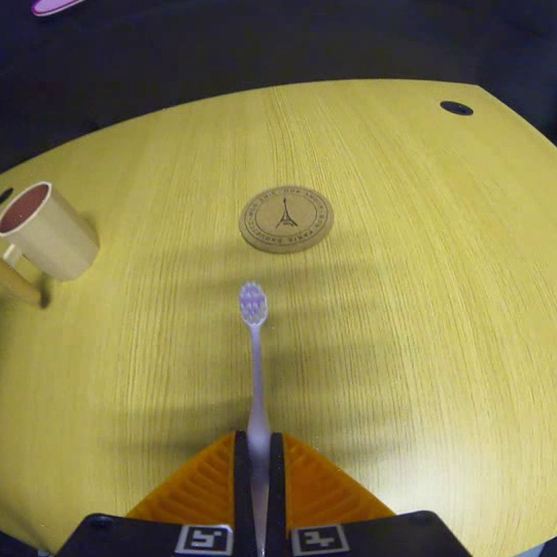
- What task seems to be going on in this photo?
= A gripper with orange fingers is holding a toothbrush over the table, apparently to move it.
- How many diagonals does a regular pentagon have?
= A regular pentagon has five diagonals.
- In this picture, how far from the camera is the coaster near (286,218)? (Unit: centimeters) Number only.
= 30.9
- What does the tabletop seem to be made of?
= Wood or wood-grain laminate
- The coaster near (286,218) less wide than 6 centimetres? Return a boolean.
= false
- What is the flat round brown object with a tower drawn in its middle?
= It looks like a round coaster with an Eiffel Tower design.
